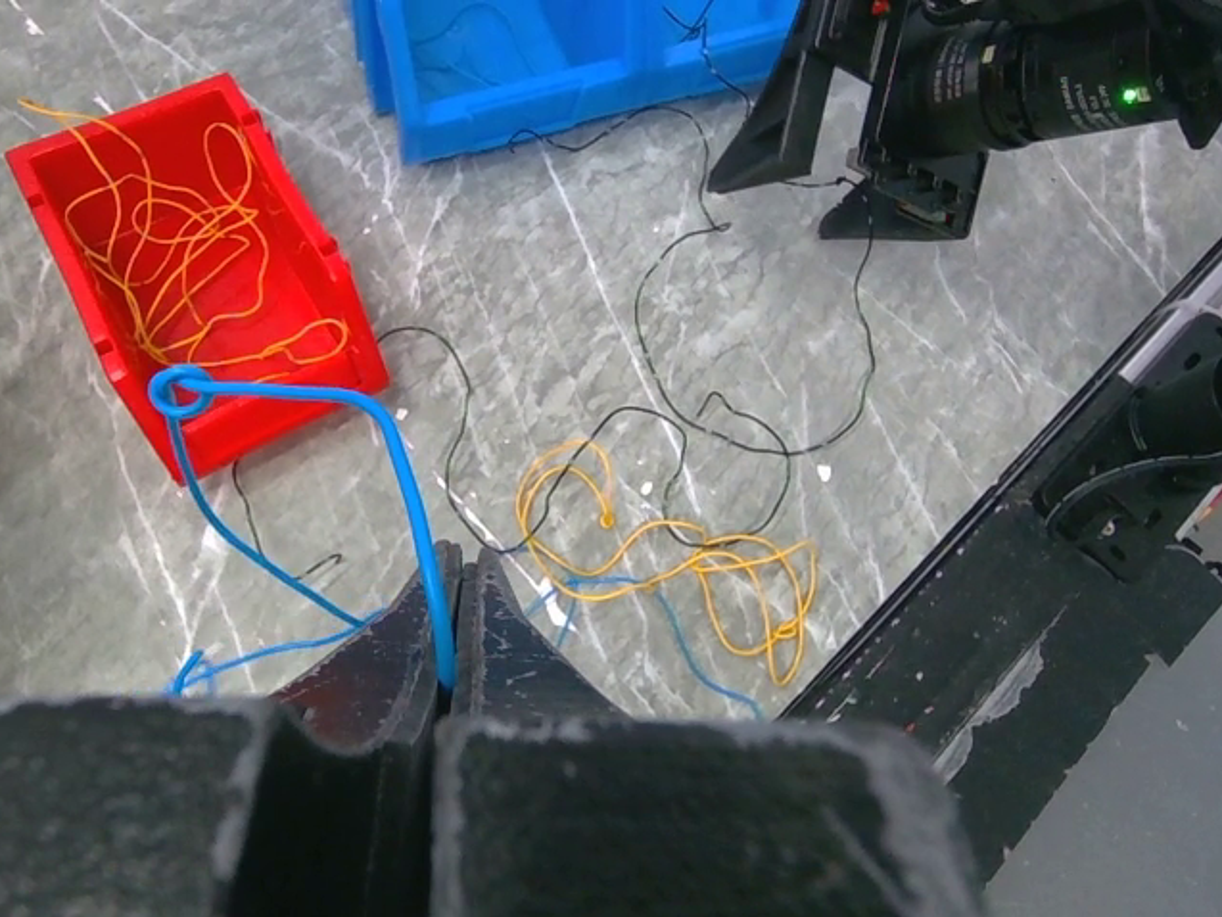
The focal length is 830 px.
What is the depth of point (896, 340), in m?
0.511
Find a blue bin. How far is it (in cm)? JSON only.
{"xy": [536, 81], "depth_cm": 48.1}
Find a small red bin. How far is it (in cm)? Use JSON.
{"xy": [309, 273], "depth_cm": 44.2}
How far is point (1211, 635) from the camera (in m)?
0.462
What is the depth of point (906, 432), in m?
0.491
